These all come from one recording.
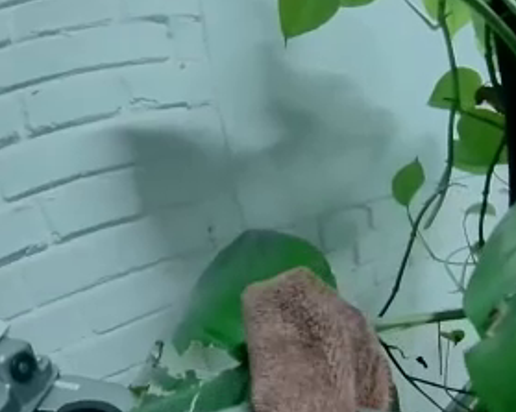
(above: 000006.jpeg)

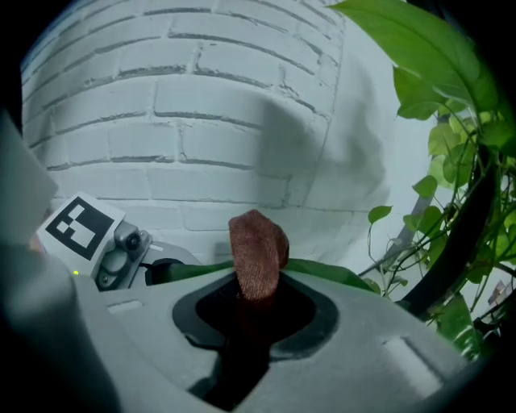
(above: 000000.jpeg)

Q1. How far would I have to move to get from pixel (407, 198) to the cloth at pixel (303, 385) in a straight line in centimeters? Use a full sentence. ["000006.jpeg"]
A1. As the crow flies, pixel (407, 198) to the cloth at pixel (303, 385) is 49.3 cm.

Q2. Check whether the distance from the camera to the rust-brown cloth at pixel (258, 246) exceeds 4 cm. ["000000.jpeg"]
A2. Yes

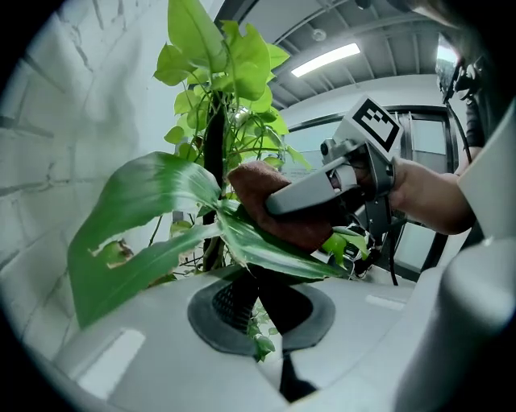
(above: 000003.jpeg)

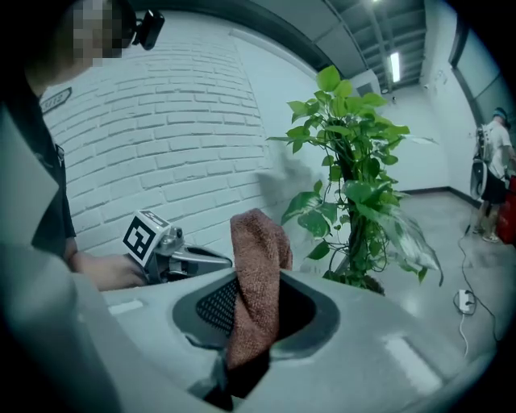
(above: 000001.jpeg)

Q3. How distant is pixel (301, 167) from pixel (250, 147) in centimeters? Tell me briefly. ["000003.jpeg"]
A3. The 3D distance between pixel (250, 147) and pixel (301, 167) comes to 270.7 cm.

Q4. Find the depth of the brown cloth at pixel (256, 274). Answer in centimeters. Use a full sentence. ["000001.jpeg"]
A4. The z-distance from the camera to the brown cloth at pixel (256, 274) is 7.6 cm.

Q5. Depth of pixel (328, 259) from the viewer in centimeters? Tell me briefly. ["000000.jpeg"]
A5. The depth of pixel (328, 259) is 48.3 cm.

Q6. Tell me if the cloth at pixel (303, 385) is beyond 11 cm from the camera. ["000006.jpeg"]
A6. No

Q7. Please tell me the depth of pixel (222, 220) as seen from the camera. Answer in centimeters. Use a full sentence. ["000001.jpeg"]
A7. Relative to the camera, pixel (222, 220) sits at a depth of 48.8 cm.

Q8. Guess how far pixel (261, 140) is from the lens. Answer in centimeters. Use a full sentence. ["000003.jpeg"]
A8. As far as I can tell, pixel (261, 140) is 38.5 cm from the camera.

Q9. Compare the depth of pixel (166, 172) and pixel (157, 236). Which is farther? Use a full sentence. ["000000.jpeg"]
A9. From the camera's viewpoint, the farther of pixel (166, 172) and pixel (157, 236) is pixel (157, 236).

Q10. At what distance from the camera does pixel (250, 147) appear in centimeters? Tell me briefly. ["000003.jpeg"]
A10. The camera sees pixel (250, 147) at a depth of 42.2 cm.

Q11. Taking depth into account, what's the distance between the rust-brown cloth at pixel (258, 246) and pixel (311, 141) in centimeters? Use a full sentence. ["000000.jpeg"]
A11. In the real scene, the rust-brown cloth at pixel (258, 246) and pixel (311, 141) are separated by 20.9 cm, point to point.

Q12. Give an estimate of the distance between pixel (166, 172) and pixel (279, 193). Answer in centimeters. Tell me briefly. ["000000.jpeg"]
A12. As the crow flies, pixel (166, 172) to pixel (279, 193) is 19.8 cm.

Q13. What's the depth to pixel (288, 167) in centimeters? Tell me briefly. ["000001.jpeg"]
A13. The distance from the camera to pixel (288, 167) is 71.6 cm.

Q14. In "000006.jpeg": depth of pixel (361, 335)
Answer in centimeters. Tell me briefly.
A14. Pixel (361, 335) sits 9.0 cm from the camera.

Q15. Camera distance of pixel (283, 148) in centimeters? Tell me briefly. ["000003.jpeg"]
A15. Measured from the camera, pixel (283, 148) is 35.5 cm away.

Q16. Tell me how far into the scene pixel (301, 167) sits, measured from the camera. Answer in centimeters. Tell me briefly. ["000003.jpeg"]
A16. Pixel (301, 167) lies at roughly 280.5 cm from the camera.

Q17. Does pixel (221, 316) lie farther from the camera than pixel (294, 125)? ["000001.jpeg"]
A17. No

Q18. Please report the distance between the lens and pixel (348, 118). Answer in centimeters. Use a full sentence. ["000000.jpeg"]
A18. As far as I can tell, pixel (348, 118) is 18.9 cm from the camera.

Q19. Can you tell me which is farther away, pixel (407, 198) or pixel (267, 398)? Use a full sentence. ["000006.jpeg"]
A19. When pixel (407, 198) and pixel (267, 398) are compared by camera distance, the farther is pixel (407, 198).

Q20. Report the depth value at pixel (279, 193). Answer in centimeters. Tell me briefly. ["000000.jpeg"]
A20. Measured from the camera, pixel (279, 193) is 23.4 cm away.

